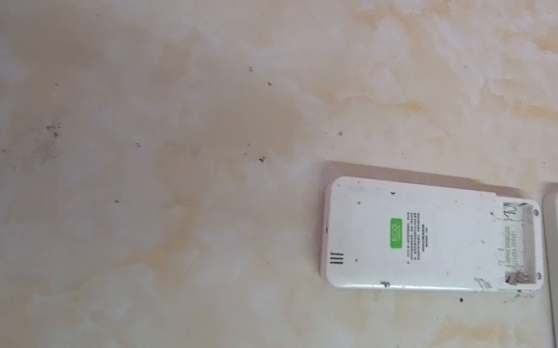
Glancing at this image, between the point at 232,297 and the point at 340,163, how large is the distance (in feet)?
0.286

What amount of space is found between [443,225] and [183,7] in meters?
0.183

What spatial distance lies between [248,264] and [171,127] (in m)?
0.077

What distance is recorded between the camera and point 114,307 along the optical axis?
22.2 centimetres

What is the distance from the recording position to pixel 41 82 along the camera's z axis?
0.237 m

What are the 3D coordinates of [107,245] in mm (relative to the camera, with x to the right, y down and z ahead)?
(-77, 31, 226)

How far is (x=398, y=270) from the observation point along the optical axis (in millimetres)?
219

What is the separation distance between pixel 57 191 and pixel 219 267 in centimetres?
8.1

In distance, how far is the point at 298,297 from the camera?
230 mm

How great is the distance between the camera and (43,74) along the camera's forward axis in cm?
23.7

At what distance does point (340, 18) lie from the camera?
259 mm

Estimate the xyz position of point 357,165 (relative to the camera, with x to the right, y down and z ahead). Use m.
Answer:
(0.047, -0.005, 0.245)

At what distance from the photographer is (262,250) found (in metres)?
0.232

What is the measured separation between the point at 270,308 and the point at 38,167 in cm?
12.5

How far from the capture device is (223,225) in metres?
0.232

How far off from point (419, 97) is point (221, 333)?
168 millimetres

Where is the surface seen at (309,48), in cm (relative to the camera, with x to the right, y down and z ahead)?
(1.9, -7.0, 25.4)

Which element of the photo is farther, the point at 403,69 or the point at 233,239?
the point at 403,69

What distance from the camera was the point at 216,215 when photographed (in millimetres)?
233

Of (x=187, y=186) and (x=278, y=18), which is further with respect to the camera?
(x=278, y=18)

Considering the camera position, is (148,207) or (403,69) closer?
(148,207)
